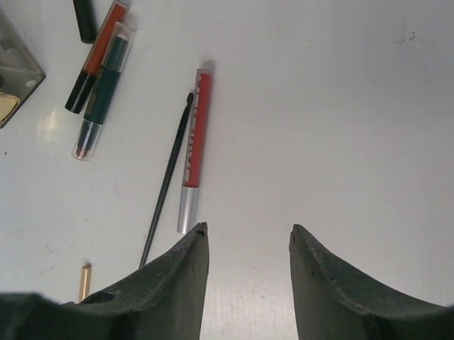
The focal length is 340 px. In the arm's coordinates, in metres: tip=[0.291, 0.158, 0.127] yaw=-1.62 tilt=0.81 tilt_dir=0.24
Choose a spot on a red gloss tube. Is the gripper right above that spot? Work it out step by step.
Red gloss tube: at (89, 75)
Spot straight below the gripper: (295, 194)
Offset right in the picture ≈ -0.177 m
Offset up in the picture ≈ 0.097 m
Picture right, in the arm's axes = (cos(yaw), sin(yaw)) = (cos(-1.62), sin(-1.62)) = (-0.049, -0.999)
Picture up, in the arm's axes = (-sin(yaw), cos(yaw)) = (0.999, -0.049)
Move = offset right × picture right + offset up × picture up = -0.177 × (-0.049, -0.999) + 0.097 × (0.999, -0.049) = (0.106, 0.172) m
New position = tip + move = (0.291, 0.158) + (0.106, 0.172) = (0.397, 0.330) m
Distance to move = √(0.106² + 0.172²) = 0.202 m
Lined up (within 0.02 m)? 0.202 ≥ 0.02, so no
